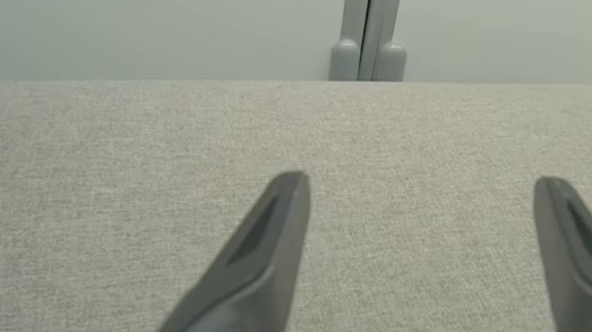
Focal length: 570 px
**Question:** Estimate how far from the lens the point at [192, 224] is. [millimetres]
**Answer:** Around 278 millimetres.

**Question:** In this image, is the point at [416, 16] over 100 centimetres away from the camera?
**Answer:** No.

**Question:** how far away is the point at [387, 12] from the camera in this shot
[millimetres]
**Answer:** Around 750 millimetres.

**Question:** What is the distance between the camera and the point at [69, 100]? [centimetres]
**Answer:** Around 36.9 centimetres.

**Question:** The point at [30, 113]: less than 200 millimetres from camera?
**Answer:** No.

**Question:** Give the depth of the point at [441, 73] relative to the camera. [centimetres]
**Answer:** Around 82.0 centimetres.

